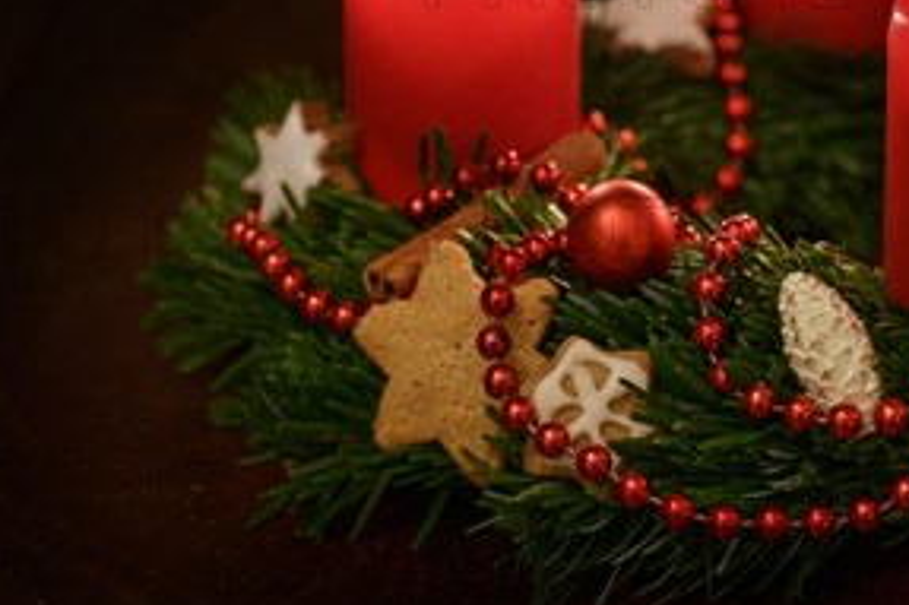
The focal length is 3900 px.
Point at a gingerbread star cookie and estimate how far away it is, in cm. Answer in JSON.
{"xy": [448, 359], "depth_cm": 90.1}
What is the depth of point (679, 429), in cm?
88.2
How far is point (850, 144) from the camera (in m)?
1.041
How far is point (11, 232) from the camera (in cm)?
103.8
